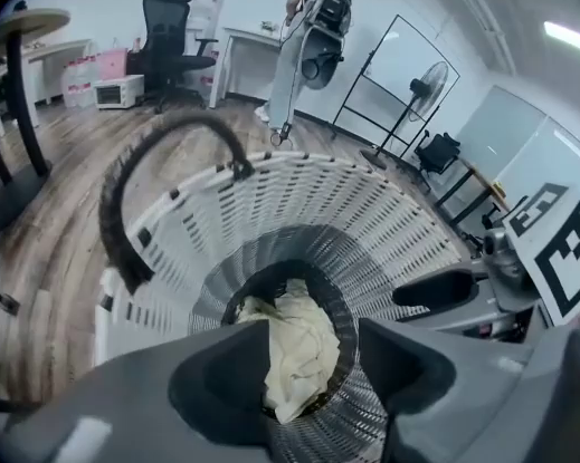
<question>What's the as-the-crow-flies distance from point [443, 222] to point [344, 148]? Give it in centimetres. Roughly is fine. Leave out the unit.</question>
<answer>147</answer>
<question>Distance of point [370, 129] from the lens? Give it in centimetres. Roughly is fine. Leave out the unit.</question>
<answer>215</answer>
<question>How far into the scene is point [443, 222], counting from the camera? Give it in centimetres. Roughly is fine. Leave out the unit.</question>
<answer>152</answer>
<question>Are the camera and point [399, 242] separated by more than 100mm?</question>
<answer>yes</answer>
